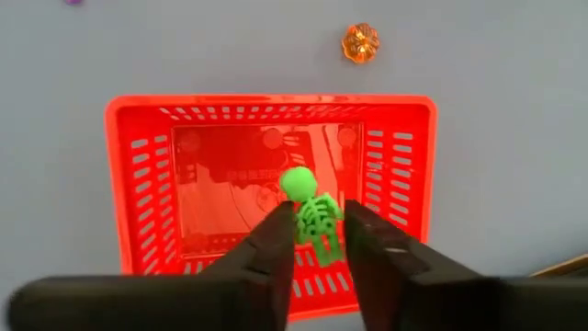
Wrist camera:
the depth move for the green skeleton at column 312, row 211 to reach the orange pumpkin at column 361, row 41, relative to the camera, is farther
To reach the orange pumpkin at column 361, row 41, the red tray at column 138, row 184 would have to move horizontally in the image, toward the right.
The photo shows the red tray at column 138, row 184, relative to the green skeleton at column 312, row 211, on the left.
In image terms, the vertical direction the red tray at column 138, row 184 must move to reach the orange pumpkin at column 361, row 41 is up.
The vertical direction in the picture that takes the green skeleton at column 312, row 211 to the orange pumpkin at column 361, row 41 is up.
